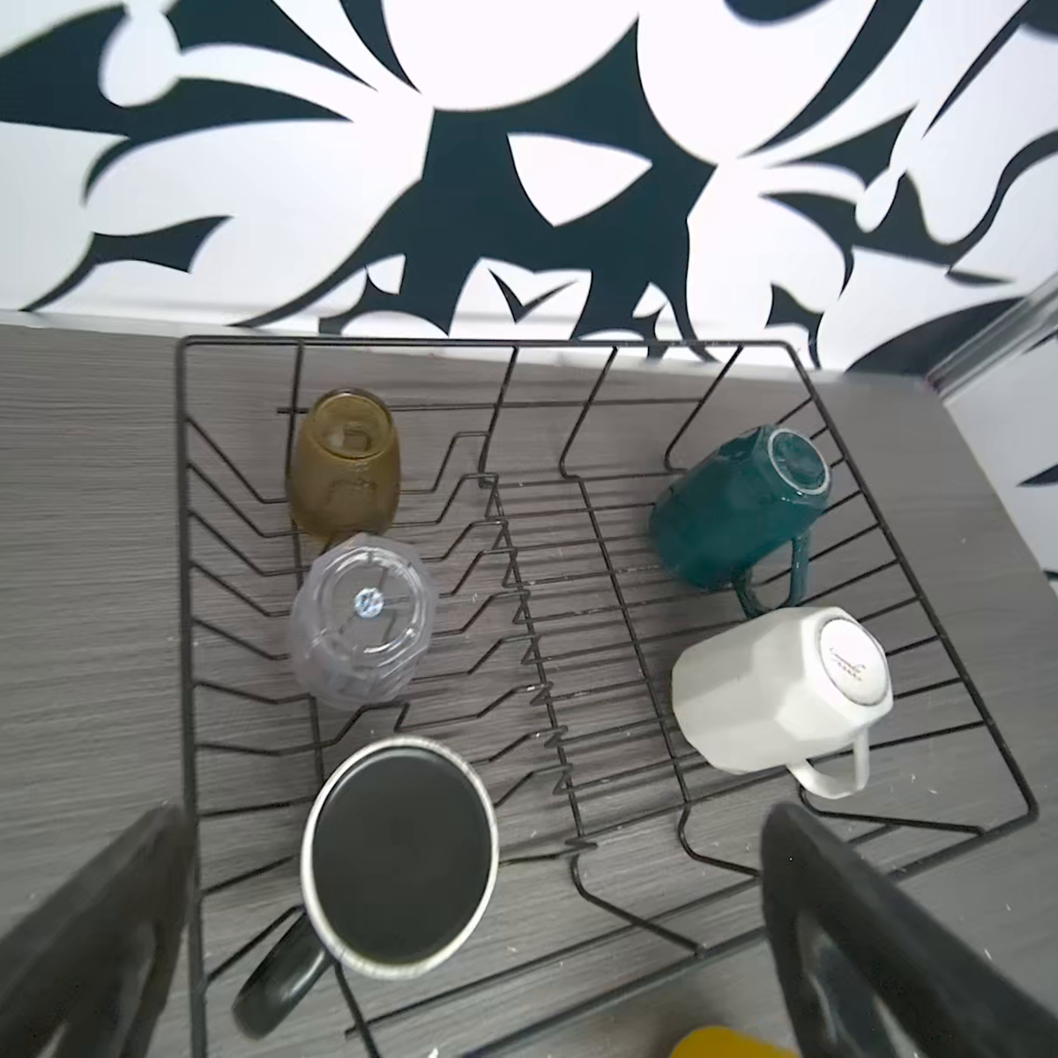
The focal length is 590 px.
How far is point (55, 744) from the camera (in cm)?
32.6
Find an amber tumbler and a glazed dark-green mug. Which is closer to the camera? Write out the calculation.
Amber tumbler: at (345, 472), depth ≈ 34.0 cm
Glazed dark-green mug: at (750, 497), depth ≈ 38.6 cm
Comparison: 34.0 < 38.6
Closer to the camera: amber tumbler
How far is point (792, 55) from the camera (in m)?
0.41
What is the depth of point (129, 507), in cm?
39.5
